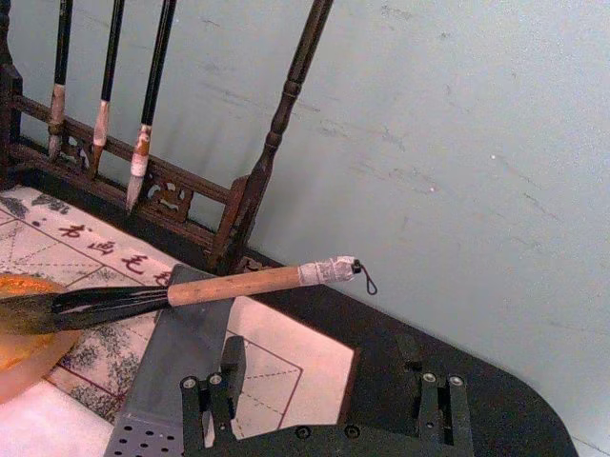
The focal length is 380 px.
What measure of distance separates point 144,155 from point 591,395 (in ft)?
1.727

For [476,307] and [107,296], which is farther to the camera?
[476,307]

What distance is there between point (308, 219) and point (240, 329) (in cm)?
15.6

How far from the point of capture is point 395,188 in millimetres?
393

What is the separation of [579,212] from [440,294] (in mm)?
155

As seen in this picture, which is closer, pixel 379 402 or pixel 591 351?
pixel 379 402

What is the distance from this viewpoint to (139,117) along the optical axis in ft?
1.471

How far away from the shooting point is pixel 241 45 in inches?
15.16

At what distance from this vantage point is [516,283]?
0.393 m

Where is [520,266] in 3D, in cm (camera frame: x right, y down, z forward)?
(22.6, 3.9, 38.5)

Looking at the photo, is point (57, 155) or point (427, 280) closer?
point (57, 155)

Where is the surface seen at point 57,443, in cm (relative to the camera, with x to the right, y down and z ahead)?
(-13.5, 11.9, 20.6)

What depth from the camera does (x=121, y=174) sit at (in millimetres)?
475

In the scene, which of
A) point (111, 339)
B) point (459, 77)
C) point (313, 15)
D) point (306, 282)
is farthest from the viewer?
point (459, 77)

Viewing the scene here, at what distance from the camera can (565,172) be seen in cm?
34.3

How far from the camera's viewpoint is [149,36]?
41.0cm

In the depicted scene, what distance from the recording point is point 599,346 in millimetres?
393

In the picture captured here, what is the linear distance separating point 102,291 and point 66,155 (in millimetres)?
185

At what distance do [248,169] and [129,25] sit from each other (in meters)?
0.205

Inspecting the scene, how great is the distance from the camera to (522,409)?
0.377m

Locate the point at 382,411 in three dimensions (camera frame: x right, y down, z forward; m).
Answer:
(0.066, 0.152, 0.309)

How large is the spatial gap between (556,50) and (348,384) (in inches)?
13.06

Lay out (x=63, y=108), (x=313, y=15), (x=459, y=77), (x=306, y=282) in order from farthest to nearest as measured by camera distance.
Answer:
(x=459, y=77) → (x=63, y=108) → (x=313, y=15) → (x=306, y=282)
